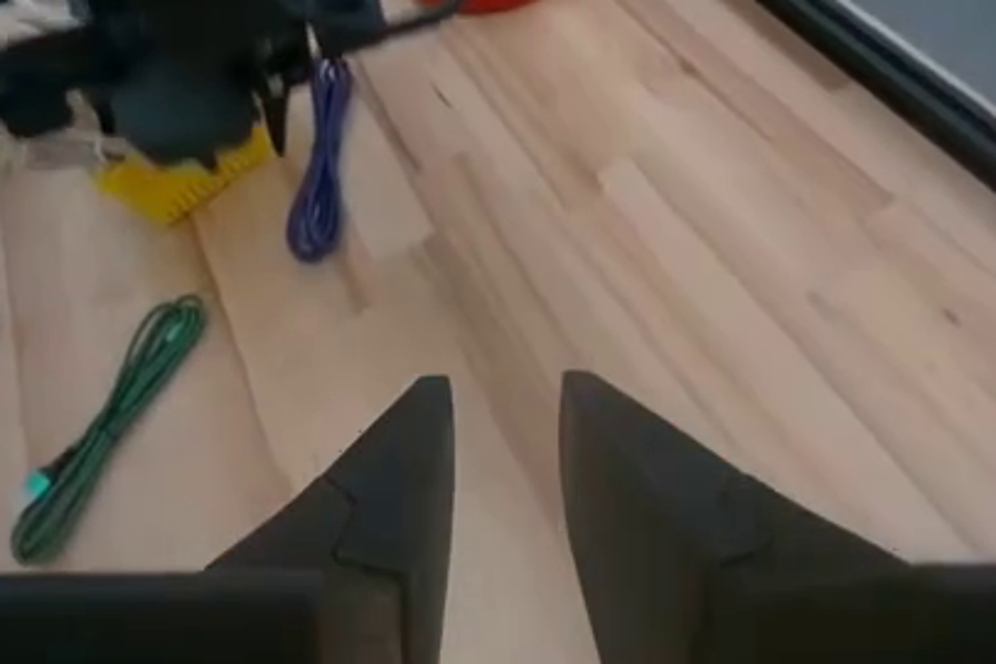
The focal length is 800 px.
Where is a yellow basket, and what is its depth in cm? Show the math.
Pixel: (163, 193)
Edge pixels: (119, 199), (269, 158)
Size in the image = √((269 - 119)² + (199 - 158)²) = 156 px
Real size ≈ 10.1 cm
Distance = focal length · real size / size in the image = 800 · 10.1 / 156 = 51.8 cm
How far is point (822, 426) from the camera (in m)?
0.359
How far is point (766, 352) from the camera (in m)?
0.383
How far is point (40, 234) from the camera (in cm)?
56.2
